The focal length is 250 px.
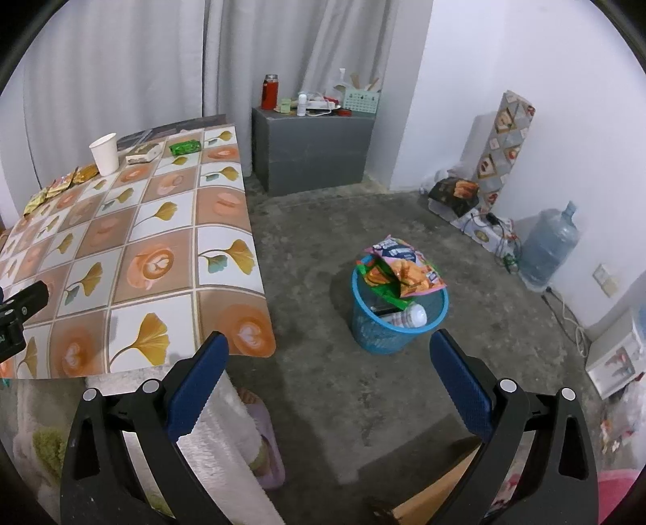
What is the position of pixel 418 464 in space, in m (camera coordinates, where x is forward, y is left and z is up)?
(0.465, -0.230, -0.516)

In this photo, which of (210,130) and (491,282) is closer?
(210,130)

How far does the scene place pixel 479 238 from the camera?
1142 mm

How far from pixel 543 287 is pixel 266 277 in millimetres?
1352

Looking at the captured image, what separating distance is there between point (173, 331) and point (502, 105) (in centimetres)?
151.3

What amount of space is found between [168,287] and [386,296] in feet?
1.528

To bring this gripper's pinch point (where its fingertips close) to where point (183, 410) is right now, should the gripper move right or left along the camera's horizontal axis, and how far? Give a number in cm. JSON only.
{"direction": "left", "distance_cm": 4.9}

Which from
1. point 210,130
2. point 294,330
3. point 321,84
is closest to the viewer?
point 210,130

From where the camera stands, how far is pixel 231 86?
0.888 m

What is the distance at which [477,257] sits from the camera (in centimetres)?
107.9

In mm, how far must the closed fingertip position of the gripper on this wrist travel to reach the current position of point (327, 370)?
570

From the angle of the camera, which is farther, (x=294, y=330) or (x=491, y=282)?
(x=491, y=282)

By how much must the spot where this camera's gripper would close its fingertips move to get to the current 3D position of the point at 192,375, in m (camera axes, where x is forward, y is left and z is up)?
(-0.056, 0.050, -0.003)

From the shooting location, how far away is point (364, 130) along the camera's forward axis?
3.730 feet

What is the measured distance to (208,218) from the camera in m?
0.290

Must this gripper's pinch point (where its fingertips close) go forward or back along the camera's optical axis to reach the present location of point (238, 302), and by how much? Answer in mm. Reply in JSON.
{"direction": "forward", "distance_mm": 93}

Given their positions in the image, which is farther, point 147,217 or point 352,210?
point 352,210

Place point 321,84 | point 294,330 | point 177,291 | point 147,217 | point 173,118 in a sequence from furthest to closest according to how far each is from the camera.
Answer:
point 321,84, point 173,118, point 294,330, point 147,217, point 177,291

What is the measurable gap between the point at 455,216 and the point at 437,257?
1.120 feet

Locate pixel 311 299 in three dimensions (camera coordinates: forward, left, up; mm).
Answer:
(802, 57, -107)

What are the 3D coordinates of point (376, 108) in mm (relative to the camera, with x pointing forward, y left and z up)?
(1121, -251, 835)

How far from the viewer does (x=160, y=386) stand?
6.1 centimetres

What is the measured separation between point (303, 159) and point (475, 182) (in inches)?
37.48

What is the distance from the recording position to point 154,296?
19.7 cm

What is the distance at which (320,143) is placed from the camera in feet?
3.561

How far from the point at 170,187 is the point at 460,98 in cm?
150.1

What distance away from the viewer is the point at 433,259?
3.353ft
